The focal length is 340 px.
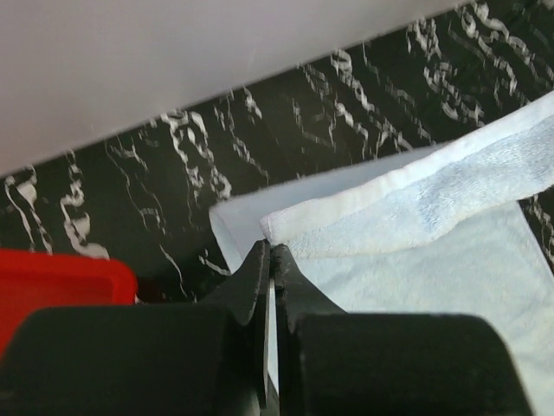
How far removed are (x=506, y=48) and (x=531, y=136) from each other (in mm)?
338

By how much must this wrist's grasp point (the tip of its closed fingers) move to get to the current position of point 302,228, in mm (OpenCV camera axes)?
(13, -11, 8)

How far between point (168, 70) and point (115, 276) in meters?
0.189

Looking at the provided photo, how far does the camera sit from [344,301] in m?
0.338

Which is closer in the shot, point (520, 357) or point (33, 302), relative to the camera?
point (33, 302)

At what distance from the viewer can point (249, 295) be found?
0.291 ft

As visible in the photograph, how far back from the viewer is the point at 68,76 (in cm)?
25.8

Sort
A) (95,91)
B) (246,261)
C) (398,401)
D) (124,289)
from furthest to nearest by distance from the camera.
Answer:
(95,91) → (124,289) → (246,261) → (398,401)

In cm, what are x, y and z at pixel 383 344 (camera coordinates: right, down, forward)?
(1.0, 1.3, 3.2)

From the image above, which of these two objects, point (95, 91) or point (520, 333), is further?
point (520, 333)

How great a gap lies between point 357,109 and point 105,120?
0.909 feet

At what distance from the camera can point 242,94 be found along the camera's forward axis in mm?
385

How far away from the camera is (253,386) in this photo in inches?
2.55

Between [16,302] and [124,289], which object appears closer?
[124,289]

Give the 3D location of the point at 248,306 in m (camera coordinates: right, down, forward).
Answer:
(-0.007, 0.023, 0.081)

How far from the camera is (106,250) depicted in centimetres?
31.4

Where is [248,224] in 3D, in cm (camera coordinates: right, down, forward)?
(-3.1, 1.4, 34.3)

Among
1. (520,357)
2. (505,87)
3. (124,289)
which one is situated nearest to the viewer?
(124,289)

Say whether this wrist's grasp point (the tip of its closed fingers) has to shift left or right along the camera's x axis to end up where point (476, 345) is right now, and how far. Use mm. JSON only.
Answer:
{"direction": "right", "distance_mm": 21}

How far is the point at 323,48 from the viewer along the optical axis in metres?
0.408

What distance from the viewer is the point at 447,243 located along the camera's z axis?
1.232ft

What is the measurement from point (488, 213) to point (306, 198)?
0.221m

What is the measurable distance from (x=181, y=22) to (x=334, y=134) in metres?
0.199

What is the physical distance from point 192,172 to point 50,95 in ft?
0.443

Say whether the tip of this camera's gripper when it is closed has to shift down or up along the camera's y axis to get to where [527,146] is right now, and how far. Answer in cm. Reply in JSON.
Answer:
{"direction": "up", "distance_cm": 6.5}

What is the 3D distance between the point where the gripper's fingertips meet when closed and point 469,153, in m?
0.168

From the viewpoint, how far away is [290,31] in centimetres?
34.8
